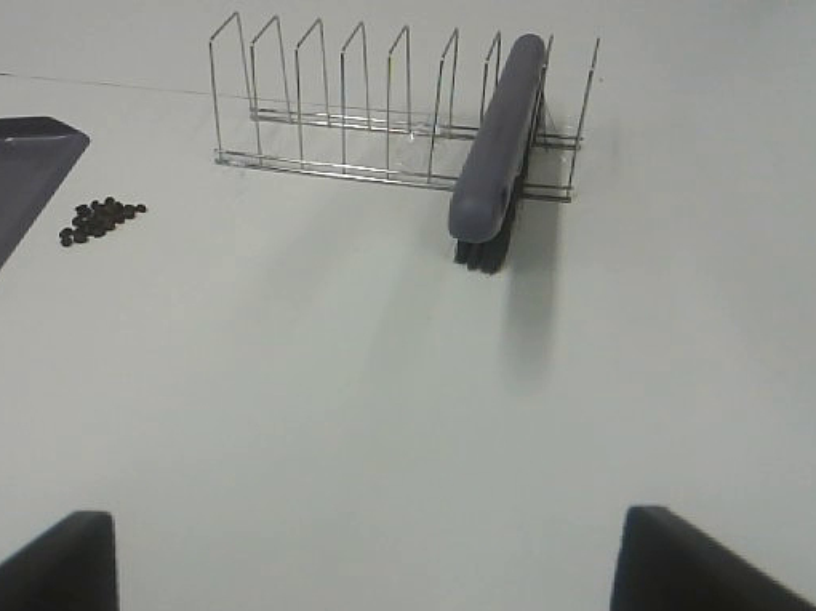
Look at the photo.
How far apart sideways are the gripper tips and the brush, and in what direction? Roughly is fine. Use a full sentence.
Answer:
Taken left-right from the claw, the brush is located 9 centimetres right.
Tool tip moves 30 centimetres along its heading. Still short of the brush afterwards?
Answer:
yes
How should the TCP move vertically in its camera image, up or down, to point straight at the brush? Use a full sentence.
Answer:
To line up on the brush, the camera view shows the gripper should go up.
